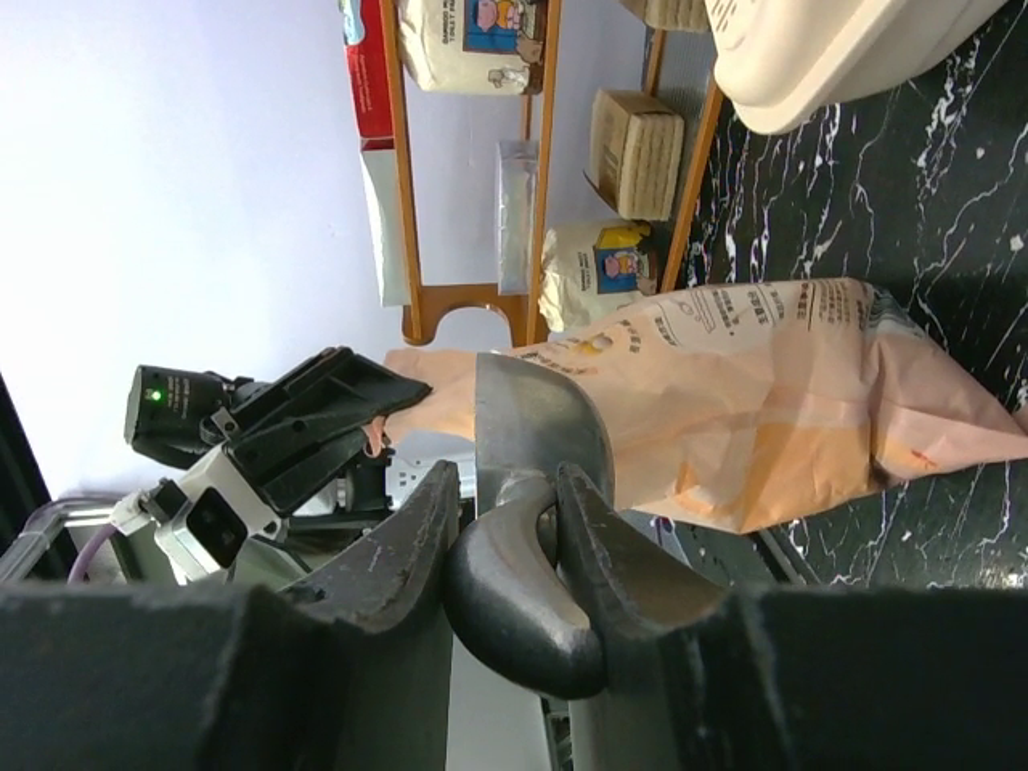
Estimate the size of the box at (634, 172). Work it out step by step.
Real size ≈ 13.3 cm
Edge pixels: (632, 219), (640, 92)
Size in pixels = √((640 - 632)² + (219 - 92)²) = 127 px
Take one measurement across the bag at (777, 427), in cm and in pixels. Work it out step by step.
Real size ≈ 12.3 cm
Edge pixels: (739, 285), (801, 516)
Size in pixels = √((801 - 739)² + (516 - 285)²) = 239 px
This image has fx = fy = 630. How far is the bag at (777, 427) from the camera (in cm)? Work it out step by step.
Distance = focal length · real size / size in pixels = 630 · 12.3 / 239 = 32.4 cm
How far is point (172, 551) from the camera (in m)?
0.352
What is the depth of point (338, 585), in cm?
7.5
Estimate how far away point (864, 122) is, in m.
0.367
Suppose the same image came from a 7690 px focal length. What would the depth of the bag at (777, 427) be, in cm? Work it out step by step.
Distance = focal length · real size / size in pixels = 7690 · 12.3 / 239 = 395.8 cm
